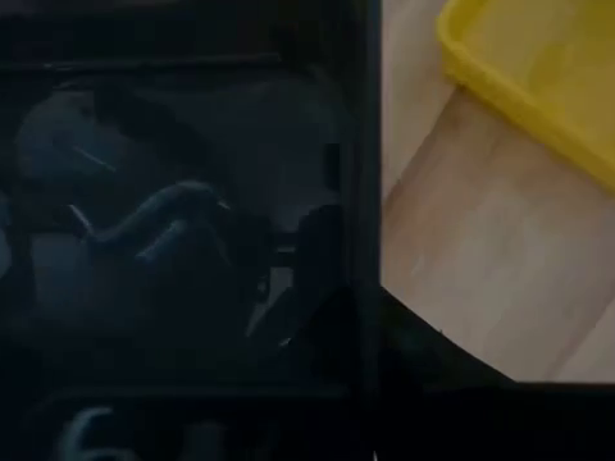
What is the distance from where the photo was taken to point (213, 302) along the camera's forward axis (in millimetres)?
223

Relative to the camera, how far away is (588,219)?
22.8cm

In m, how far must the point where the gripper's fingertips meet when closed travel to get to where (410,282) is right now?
0.138

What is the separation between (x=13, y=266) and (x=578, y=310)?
322 millimetres

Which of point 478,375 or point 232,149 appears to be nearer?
point 478,375

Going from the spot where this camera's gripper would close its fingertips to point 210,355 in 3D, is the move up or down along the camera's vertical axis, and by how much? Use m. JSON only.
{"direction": "down", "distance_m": 0.047}

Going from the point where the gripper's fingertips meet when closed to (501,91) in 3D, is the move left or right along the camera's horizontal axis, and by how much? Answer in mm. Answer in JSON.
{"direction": "right", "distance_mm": 72}

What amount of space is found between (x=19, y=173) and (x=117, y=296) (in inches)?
3.34

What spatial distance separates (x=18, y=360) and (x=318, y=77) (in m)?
0.223

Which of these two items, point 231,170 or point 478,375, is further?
point 231,170

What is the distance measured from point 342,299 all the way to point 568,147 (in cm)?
16.6

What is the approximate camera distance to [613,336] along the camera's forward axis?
0.771 ft

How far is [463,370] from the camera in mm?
63

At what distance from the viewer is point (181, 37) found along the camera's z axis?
0.202 metres

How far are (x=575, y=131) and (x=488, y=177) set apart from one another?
61 millimetres

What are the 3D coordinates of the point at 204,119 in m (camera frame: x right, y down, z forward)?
(-0.054, -0.057, 0.218)

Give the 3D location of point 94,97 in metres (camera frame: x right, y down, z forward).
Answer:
(-0.112, -0.070, 0.222)

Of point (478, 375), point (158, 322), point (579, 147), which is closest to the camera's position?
point (478, 375)

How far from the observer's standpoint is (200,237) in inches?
8.77

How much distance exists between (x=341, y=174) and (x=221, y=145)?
0.212 ft

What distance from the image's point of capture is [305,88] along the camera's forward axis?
0.212 m

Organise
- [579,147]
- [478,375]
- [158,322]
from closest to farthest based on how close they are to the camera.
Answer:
[478,375], [579,147], [158,322]

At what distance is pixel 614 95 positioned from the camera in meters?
0.214

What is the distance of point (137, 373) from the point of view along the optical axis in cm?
22.7

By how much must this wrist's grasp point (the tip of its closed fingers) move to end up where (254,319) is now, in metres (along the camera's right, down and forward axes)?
(-0.042, 0.027, 0.111)

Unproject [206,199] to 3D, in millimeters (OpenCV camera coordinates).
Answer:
(-53, -16, 221)

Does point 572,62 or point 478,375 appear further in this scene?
point 572,62
